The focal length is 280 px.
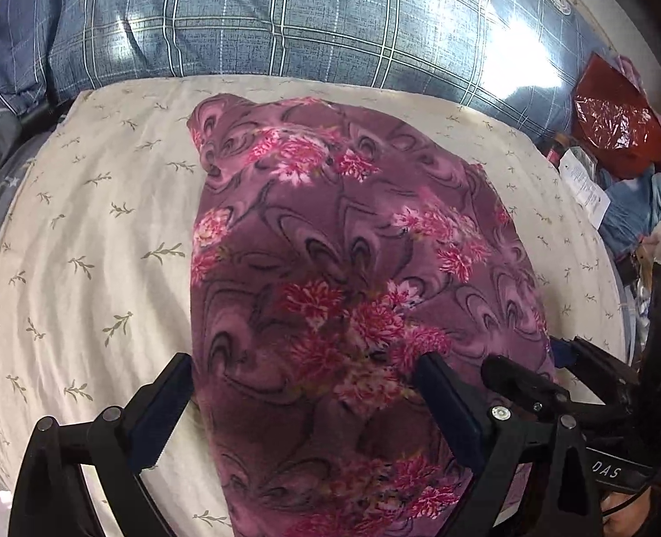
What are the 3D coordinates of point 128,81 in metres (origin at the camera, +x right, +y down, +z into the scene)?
(-0.258, -0.252, 0.225)

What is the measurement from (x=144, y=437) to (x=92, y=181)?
0.197 metres

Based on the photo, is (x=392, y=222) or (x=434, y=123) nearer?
(x=392, y=222)

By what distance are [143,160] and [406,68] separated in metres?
0.361

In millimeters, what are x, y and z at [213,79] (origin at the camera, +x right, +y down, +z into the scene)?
(-135, -231, 253)

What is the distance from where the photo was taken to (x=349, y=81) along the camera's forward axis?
323 mm

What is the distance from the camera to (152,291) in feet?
0.406

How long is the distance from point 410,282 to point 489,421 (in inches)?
2.87

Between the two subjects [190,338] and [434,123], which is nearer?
[190,338]

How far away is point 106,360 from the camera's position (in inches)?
4.09

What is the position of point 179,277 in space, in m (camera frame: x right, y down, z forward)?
(-0.078, 0.004, 0.127)

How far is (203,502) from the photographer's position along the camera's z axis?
0.280ft

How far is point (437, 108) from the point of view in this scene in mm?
327

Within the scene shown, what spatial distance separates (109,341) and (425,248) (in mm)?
172

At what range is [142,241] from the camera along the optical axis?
134mm

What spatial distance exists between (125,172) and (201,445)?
0.191 metres

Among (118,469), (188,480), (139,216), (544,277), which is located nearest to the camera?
(118,469)

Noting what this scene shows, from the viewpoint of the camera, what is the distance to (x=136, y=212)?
14.2 centimetres

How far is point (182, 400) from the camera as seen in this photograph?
0.293 ft

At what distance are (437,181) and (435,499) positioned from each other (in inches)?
6.82

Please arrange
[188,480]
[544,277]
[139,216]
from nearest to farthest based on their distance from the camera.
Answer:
[188,480] → [139,216] → [544,277]

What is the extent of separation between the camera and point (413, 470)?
0.088 m

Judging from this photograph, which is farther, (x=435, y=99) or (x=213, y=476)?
(x=435, y=99)
